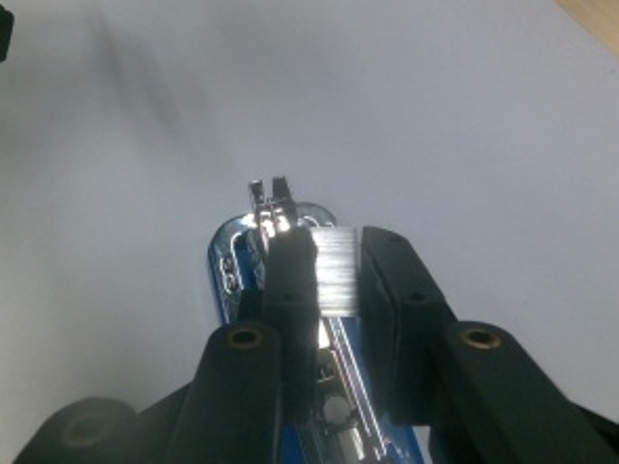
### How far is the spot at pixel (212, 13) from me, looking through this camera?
29.9 cm

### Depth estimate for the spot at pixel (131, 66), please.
26.8 cm

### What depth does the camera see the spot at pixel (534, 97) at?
25.8 cm

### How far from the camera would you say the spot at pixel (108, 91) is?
25.5 cm

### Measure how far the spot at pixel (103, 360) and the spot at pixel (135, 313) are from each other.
2.1 cm

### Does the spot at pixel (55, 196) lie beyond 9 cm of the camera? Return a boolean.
true

